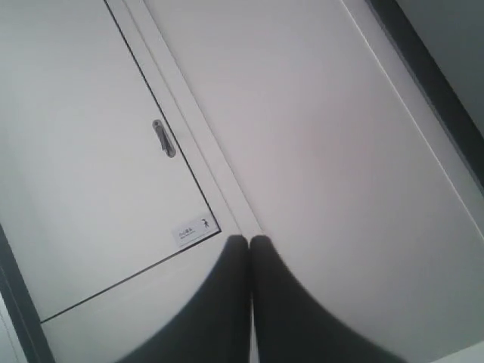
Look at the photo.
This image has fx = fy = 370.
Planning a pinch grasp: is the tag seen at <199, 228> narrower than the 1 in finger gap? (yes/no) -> no
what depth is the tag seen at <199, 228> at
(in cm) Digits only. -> 87.1
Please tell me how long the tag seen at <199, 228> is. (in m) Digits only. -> 0.100
